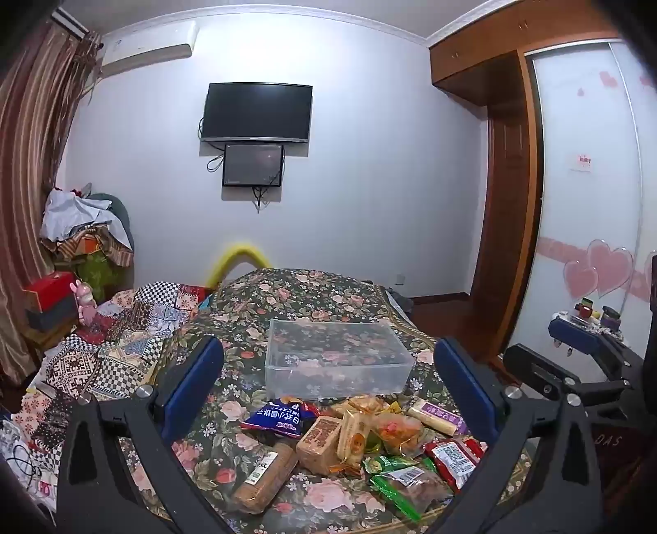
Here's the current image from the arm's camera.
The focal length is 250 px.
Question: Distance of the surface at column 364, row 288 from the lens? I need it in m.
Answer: About 0.981 m.

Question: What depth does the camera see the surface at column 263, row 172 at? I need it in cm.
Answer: About 153.0 cm.

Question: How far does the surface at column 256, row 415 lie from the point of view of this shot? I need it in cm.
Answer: About 31.5 cm.

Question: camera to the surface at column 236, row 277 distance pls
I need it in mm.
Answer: About 1733 mm.

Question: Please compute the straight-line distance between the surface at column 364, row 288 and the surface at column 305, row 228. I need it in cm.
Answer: About 93.5 cm.

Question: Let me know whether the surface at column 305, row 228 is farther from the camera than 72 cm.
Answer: Yes.

